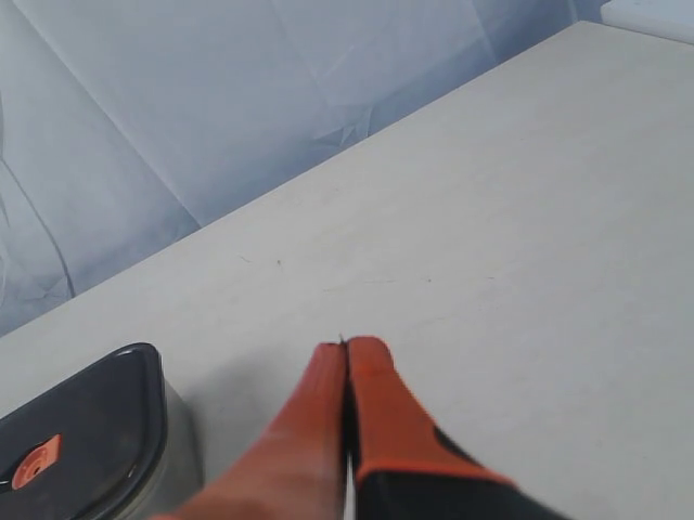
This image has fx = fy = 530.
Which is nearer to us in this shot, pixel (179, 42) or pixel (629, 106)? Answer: pixel (629, 106)
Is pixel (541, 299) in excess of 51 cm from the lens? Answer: no
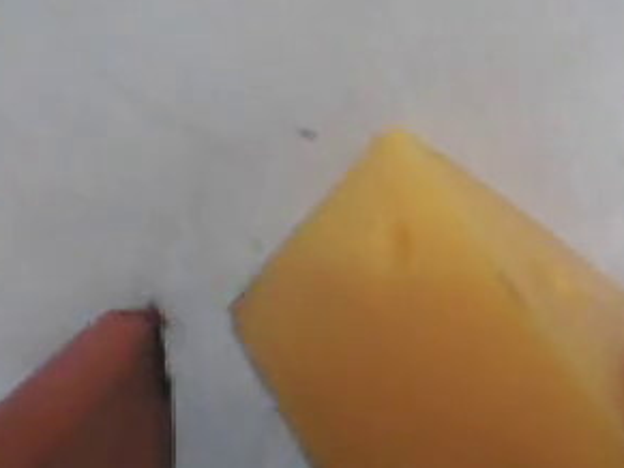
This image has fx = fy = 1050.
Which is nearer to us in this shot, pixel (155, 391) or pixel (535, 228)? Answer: pixel (155, 391)
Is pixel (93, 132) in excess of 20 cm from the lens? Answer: no
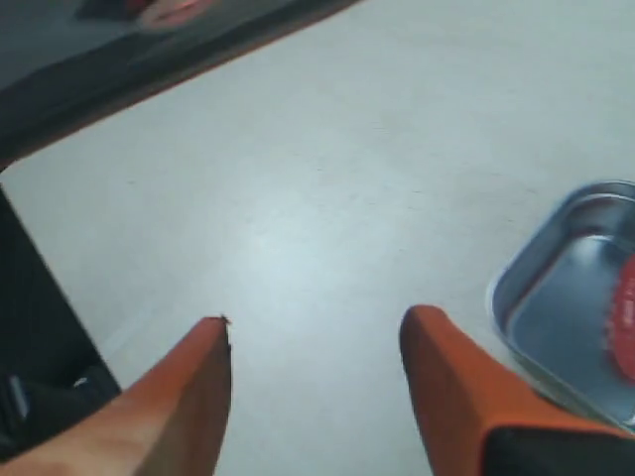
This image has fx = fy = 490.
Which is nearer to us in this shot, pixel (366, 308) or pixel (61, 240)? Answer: pixel (366, 308)
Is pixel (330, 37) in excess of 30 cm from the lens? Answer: yes
